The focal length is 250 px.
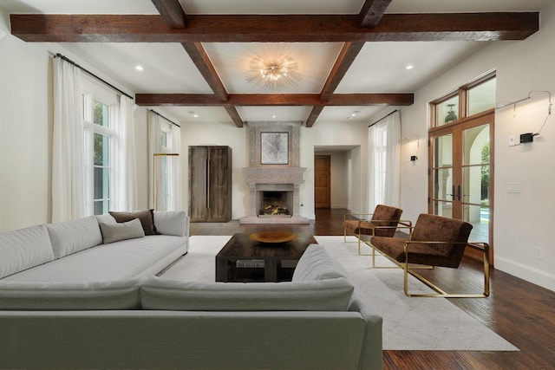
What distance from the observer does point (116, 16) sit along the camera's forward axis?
2779mm

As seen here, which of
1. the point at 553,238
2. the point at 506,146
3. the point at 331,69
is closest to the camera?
the point at 553,238

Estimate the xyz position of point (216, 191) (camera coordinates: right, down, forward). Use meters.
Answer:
(-1.76, 0.18, 7.20)

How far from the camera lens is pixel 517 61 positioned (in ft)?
10.1

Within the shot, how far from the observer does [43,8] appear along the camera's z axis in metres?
2.71

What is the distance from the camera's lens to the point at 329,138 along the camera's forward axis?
7.76 m

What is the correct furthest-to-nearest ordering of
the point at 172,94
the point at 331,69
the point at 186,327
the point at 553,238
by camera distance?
the point at 172,94 > the point at 331,69 > the point at 553,238 > the point at 186,327

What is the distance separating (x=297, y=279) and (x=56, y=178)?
11.3 ft

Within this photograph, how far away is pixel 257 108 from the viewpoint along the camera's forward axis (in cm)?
619

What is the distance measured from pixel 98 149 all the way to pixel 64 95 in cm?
123

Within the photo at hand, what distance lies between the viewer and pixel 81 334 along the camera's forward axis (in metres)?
0.98

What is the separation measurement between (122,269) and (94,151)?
296 centimetres

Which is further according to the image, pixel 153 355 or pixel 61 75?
pixel 61 75

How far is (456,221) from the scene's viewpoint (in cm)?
270

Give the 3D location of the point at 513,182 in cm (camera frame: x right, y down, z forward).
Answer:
(296, -3, 313)

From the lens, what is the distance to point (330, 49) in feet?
11.5

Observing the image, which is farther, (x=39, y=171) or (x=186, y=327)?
(x=39, y=171)

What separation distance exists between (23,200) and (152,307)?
310 cm

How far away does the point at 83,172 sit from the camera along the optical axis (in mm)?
3650

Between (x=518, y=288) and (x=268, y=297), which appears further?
(x=518, y=288)

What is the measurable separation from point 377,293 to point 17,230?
3415mm

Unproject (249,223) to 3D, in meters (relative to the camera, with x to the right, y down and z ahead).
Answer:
(-0.81, 1.09, 7.16)

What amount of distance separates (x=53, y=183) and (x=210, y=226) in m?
3.71
